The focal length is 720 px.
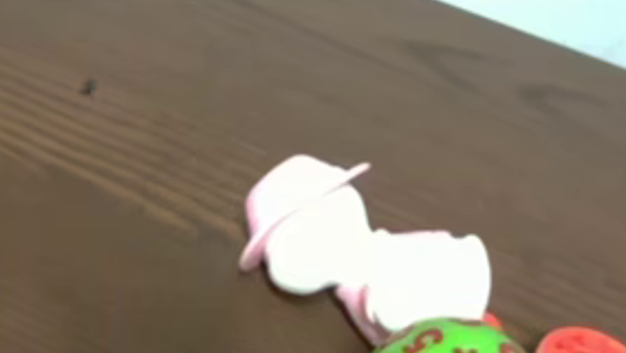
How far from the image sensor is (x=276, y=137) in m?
0.396

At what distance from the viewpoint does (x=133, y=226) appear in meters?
0.315

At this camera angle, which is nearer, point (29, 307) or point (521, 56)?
point (29, 307)

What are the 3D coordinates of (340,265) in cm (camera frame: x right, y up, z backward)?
(1.1, -3.6, -28.7)

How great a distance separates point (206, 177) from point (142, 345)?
10.7 centimetres

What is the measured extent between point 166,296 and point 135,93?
14.3 centimetres

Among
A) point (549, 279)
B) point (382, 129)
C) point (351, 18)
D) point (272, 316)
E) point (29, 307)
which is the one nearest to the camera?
point (29, 307)

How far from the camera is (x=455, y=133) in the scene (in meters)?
0.448

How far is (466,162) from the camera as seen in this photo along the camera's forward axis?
16.76 inches

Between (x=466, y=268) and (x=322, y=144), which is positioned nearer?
(x=466, y=268)

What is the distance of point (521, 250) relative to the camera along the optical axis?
37.7 centimetres

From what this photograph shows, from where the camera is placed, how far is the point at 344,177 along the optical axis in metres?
0.289

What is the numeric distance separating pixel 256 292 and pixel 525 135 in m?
0.240

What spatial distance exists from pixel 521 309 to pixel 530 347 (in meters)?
0.023

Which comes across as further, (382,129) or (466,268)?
(382,129)

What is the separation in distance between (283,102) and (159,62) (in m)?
0.076

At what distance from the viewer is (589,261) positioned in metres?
0.386

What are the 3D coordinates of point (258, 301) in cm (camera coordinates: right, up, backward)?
(-2.3, -5.3, -30.2)

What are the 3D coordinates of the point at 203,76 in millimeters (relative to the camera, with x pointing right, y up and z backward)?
(-65, 58, -423)

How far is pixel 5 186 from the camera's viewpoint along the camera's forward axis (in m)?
0.312

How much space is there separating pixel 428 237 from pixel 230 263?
87 millimetres

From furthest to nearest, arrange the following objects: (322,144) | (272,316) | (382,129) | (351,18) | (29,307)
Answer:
(351,18)
(382,129)
(322,144)
(272,316)
(29,307)

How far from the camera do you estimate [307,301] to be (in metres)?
0.309
